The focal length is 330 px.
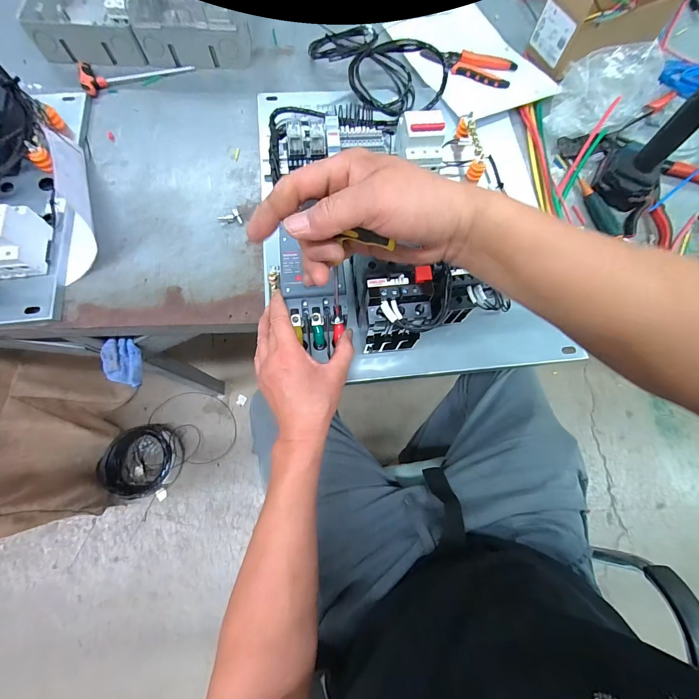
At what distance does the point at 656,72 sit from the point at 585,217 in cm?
26.4

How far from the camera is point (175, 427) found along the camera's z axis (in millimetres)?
994

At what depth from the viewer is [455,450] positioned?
56.6cm

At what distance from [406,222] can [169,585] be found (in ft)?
3.580

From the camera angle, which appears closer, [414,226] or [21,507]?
[414,226]

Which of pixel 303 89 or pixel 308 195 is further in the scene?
pixel 303 89

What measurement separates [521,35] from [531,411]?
73.1 centimetres

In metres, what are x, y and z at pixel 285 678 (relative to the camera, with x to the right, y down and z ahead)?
(-0.055, 0.280, 0.278)

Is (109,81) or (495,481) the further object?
(109,81)

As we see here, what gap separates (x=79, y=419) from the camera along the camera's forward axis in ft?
3.013

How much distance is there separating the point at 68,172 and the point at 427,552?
2.154 ft

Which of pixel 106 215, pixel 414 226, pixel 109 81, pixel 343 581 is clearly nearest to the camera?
pixel 414 226

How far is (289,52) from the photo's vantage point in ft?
1.977

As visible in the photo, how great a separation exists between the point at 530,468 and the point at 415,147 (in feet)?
1.674

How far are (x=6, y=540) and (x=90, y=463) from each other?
25.9cm

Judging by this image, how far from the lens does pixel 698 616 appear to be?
0.379 metres

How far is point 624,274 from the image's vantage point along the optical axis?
0.214 metres

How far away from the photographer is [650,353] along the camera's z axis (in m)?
0.230

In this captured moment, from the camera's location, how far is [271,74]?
1.921 feet

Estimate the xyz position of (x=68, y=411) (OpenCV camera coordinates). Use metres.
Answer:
(-0.758, 0.166, 0.879)

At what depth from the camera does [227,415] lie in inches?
39.76

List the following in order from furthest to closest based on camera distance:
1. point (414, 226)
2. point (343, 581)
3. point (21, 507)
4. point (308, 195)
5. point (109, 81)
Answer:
point (21, 507), point (109, 81), point (343, 581), point (308, 195), point (414, 226)

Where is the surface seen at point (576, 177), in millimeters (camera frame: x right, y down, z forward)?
(369, -280, 530)
